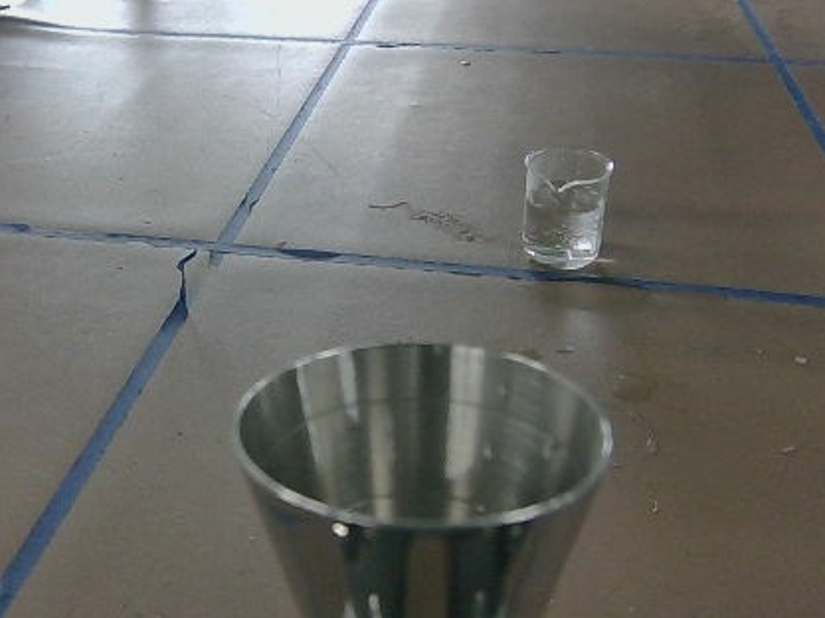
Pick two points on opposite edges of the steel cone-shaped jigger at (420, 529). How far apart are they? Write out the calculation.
Physical size ≈ 6.1 cm
Edges: (268, 529), (576, 529)
Size in pixels = 576 - 268 = 308 px
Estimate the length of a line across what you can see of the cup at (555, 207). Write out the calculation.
Physical size ≈ 4.5 cm
Edges: (525, 206), (604, 209)
Size in pixels = √((604 - 525)² + (209 - 206)²) = 79 px
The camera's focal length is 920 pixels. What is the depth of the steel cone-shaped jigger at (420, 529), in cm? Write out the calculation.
Depth = focal length × physical size / size in pixels = 920 × 6.1 / 308 = 18.2 cm
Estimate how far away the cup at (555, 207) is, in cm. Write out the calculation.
Depth = focal length × physical size / size in pixels = 920 × 4.5 / 79 = 52.4 cm
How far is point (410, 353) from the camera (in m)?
0.21
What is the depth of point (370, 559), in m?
0.17
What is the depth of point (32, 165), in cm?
68.2
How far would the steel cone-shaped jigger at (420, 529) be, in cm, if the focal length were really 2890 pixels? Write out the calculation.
Depth = focal length × physical size / size in pixels = 2890 × 6.1 / 308 = 57.2 cm
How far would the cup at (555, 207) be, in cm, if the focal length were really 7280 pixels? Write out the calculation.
Depth = focal length × physical size / size in pixels = 7280 × 4.5 / 79 = 414.7 cm
